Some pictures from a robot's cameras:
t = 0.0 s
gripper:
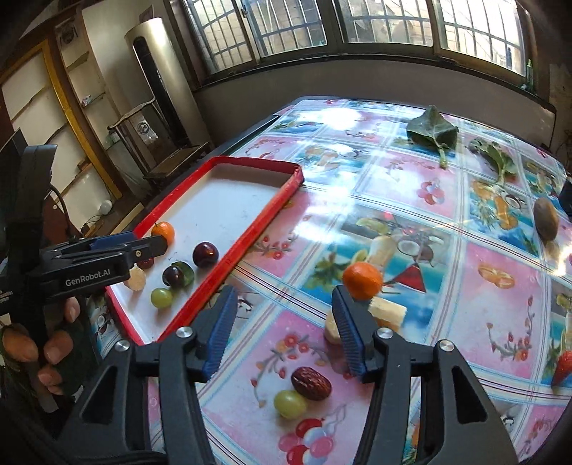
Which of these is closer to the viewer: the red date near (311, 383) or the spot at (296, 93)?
the red date near (311, 383)
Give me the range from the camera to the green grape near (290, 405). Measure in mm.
about 116 mm
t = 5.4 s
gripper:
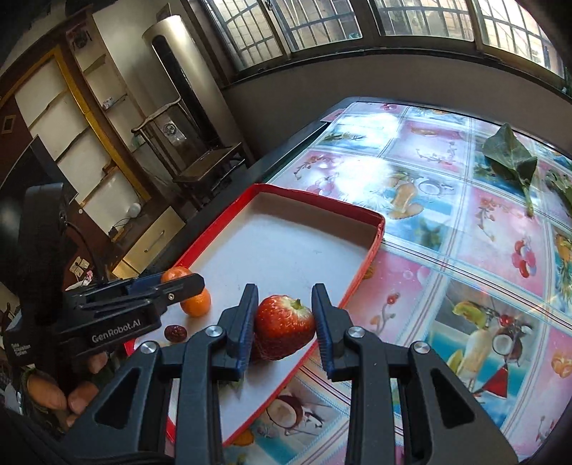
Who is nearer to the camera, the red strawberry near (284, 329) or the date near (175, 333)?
the red strawberry
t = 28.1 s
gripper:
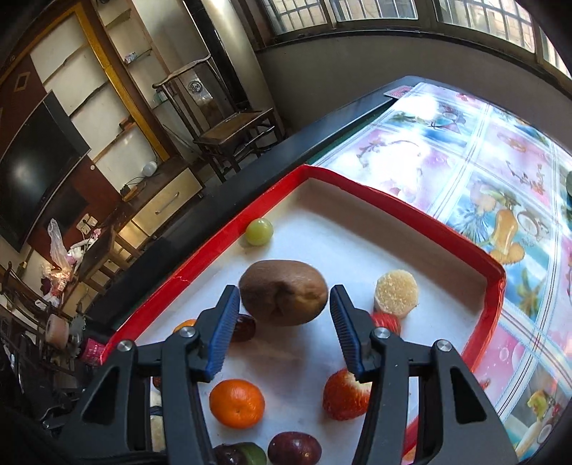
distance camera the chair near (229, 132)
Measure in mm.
about 1124 mm
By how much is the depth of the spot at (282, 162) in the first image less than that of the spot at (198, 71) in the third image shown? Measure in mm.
781 mm
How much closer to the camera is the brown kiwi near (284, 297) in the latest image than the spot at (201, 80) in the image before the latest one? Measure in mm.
1200 mm
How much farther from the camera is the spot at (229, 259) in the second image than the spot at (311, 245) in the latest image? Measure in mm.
93 mm
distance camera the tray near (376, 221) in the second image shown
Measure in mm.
about 205 mm
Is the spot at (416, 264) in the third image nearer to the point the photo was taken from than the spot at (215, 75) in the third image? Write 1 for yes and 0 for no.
1
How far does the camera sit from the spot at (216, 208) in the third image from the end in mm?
about 313 mm
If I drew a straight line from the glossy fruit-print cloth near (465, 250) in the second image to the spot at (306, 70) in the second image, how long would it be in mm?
about 1388 mm
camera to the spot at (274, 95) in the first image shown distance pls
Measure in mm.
about 1306 mm
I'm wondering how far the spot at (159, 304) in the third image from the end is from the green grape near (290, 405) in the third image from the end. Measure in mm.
about 166 mm
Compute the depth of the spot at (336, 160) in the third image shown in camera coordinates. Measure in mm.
about 239 mm
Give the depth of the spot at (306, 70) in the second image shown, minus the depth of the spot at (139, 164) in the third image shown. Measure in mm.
-421 mm
